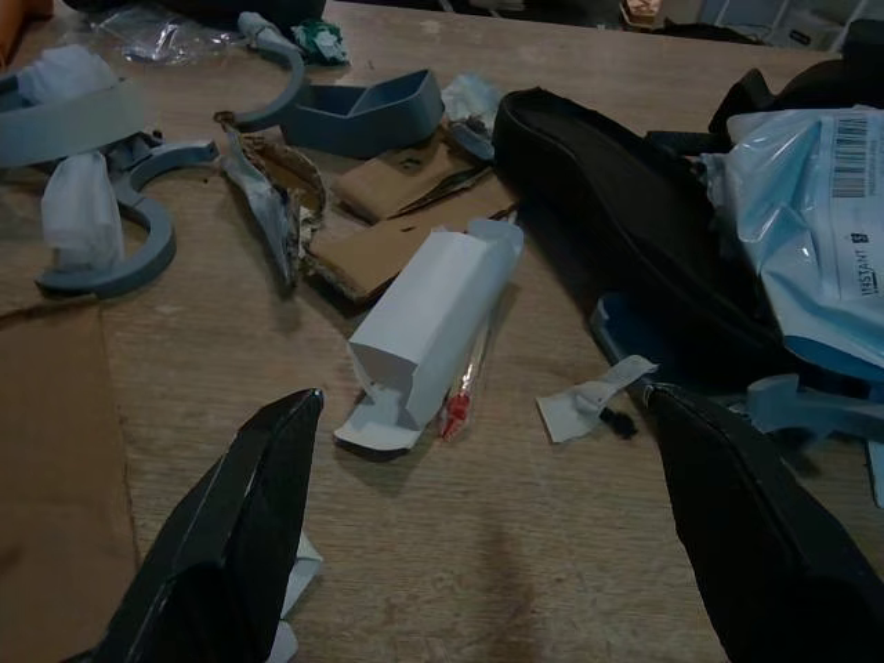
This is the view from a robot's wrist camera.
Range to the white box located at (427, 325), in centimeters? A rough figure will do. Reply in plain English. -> In this image, the depth of the white box located at (427, 325) is roughly 21 centimeters.
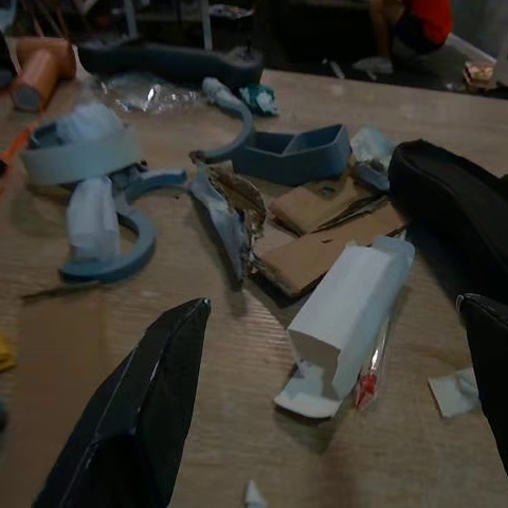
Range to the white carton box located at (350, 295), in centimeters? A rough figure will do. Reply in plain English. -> In this image, the depth of the white carton box located at (350, 295) is roughly 22 centimeters.
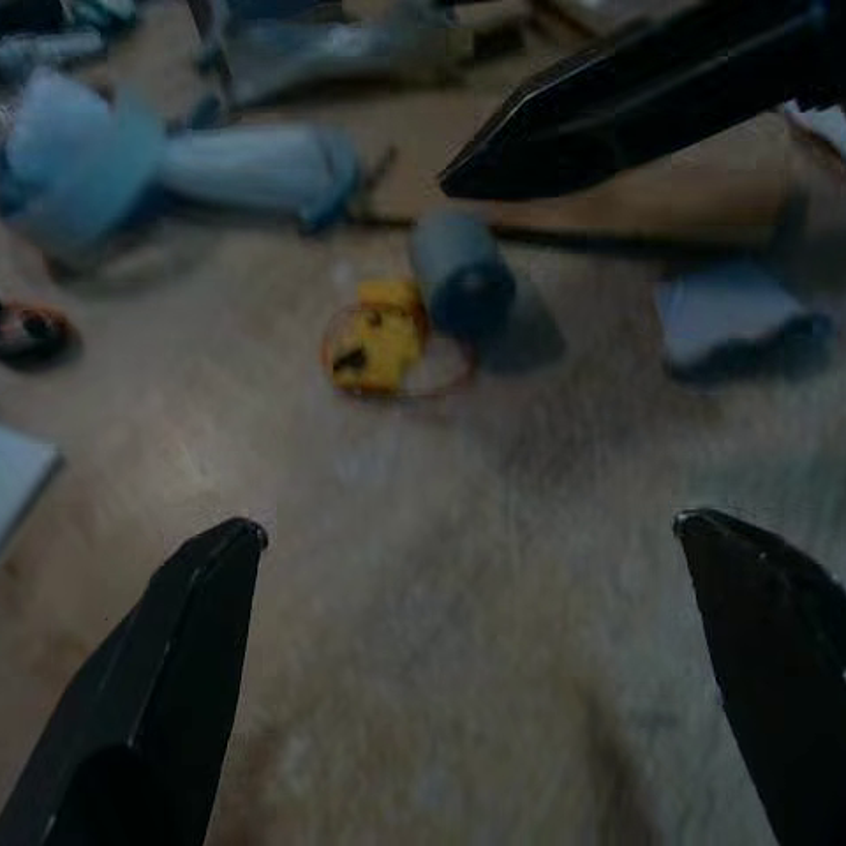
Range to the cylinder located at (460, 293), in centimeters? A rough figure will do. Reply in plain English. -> In this image, the depth of the cylinder located at (460, 293) is roughly 22 centimeters.
